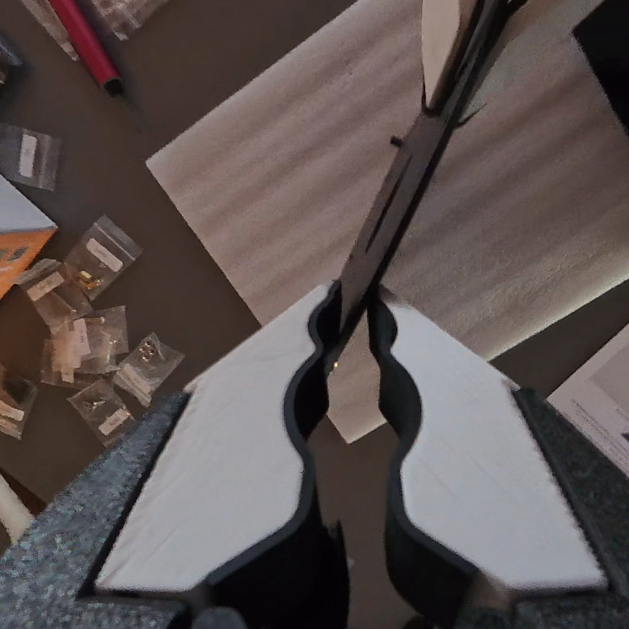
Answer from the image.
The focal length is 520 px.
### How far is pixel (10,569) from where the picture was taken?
2.6 inches.

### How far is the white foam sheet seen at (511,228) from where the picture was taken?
15.5 inches.

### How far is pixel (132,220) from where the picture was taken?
17.0 inches.

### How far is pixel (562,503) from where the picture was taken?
2.7 inches.

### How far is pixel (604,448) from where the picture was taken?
16.7 inches.

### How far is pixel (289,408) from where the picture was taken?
3.6 inches.

